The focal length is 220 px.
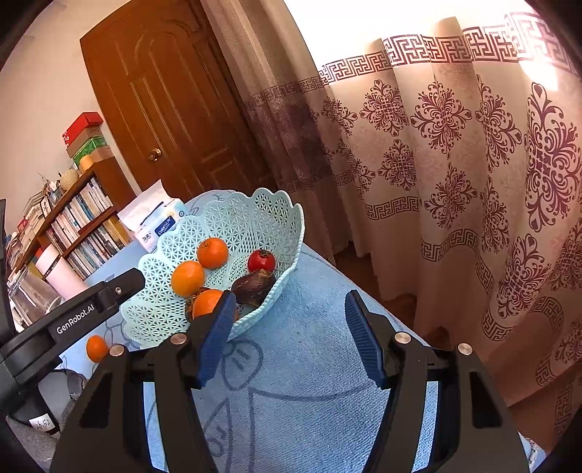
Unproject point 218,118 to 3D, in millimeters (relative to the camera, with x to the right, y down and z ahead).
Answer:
(-396, -672, 1081)

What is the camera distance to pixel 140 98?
874 mm

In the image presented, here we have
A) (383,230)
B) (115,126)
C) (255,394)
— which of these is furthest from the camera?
(115,126)

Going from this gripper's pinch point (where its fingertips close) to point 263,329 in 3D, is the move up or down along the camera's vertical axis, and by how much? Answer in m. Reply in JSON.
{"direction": "down", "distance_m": 0.040}

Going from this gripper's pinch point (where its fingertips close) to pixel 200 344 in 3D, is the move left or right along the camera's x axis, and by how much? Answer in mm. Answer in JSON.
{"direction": "left", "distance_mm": 34}

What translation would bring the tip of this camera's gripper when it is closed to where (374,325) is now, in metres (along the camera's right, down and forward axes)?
(0.034, -0.001, -0.046)

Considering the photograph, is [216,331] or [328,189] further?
[328,189]

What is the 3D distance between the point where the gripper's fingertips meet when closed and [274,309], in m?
0.071

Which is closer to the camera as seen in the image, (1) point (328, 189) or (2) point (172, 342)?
(2) point (172, 342)

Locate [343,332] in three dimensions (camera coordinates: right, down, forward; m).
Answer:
(0.040, 0.068, 0.148)

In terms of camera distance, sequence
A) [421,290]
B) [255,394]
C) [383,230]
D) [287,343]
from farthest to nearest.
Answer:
[383,230] > [421,290] > [287,343] > [255,394]

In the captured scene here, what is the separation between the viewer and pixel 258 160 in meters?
1.257

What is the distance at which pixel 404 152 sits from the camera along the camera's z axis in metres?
0.490

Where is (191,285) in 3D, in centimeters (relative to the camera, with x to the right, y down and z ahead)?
(-10.4, 5.0, 21.9)

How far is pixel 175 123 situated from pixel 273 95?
67.3 cm

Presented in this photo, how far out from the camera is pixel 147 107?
917 mm

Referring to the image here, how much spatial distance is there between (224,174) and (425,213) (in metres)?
1.131

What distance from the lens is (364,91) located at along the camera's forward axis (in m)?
0.420

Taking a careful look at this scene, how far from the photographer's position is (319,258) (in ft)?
0.763

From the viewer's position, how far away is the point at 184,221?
28.6 centimetres

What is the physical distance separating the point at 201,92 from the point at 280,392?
1.340m

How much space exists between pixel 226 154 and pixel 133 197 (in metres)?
0.631

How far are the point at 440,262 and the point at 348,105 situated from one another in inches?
16.65

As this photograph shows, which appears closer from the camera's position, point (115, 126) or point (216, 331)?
point (216, 331)

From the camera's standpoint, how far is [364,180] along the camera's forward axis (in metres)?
0.563

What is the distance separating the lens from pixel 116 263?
41.9cm

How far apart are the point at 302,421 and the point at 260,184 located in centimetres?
131.3
